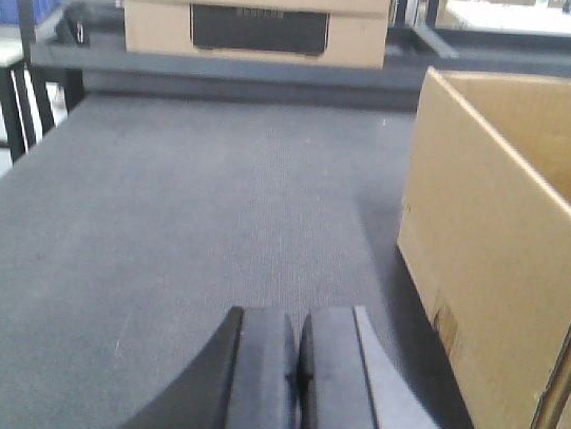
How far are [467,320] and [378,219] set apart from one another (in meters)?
0.265

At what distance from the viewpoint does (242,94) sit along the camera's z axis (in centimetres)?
99.3

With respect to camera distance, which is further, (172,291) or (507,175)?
(172,291)

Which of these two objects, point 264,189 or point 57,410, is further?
point 264,189

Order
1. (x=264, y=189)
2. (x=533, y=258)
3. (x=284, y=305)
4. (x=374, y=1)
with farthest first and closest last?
(x=374, y=1), (x=264, y=189), (x=284, y=305), (x=533, y=258)

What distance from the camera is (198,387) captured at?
0.080m

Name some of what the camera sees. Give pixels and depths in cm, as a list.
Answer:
- conveyor (195, 235): 59.5 cm
- carton (511, 278): 32.4 cm

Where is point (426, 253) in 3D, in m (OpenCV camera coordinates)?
(0.132, 0.036, 0.490)

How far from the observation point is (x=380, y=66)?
38.69 inches

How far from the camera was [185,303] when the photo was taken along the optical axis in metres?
0.492

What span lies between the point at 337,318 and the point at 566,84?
0.519 metres

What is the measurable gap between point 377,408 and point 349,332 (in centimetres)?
1.9

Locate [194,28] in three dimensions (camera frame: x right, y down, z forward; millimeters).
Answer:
(-164, -338, 934)

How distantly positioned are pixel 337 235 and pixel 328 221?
3.1 cm

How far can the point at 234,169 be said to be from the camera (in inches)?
29.38

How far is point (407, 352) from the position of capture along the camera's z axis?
0.454 meters

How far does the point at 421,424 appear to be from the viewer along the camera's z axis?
72 millimetres

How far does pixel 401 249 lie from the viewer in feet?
1.911
